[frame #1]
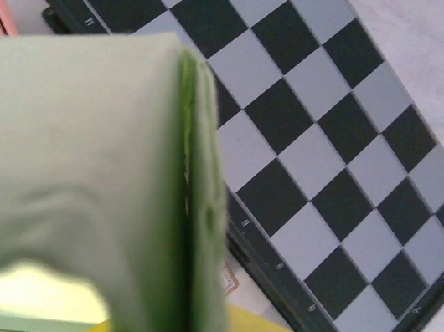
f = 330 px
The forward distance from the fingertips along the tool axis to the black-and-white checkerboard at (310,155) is 150 mm.
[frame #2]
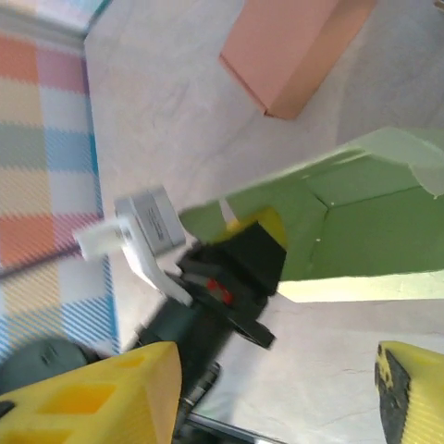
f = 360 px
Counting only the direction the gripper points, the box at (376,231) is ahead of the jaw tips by 196 mm.
